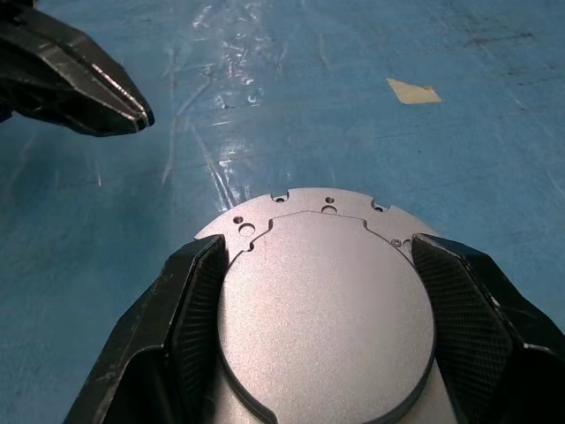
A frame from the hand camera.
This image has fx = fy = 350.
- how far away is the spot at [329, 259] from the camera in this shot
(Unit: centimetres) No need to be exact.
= 9
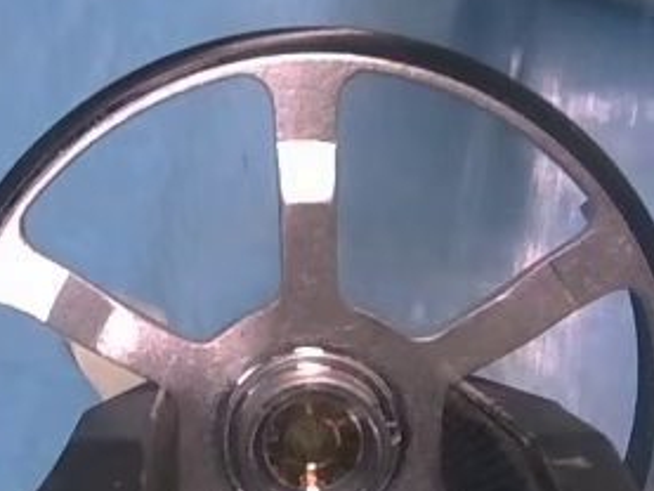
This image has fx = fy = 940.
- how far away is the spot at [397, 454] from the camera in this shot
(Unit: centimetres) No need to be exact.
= 10
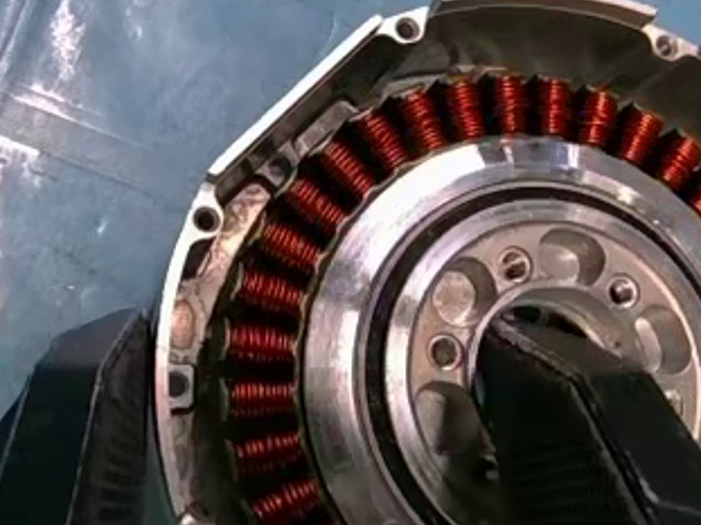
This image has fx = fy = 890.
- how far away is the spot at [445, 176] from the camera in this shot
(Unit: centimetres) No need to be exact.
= 11
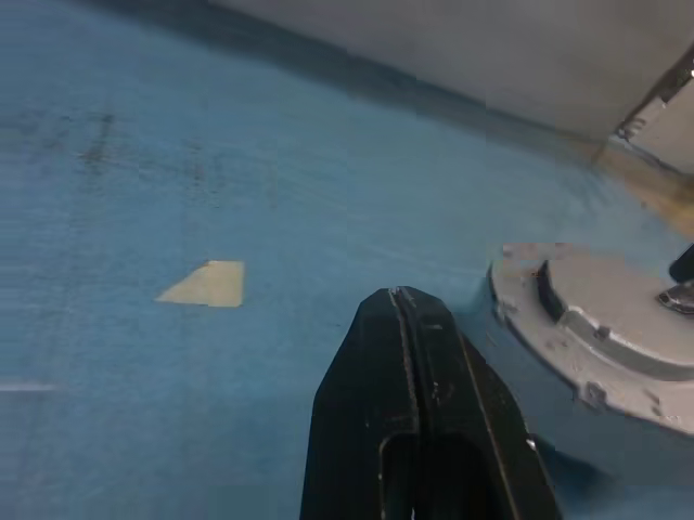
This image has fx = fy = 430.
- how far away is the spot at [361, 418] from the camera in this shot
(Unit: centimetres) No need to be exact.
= 6
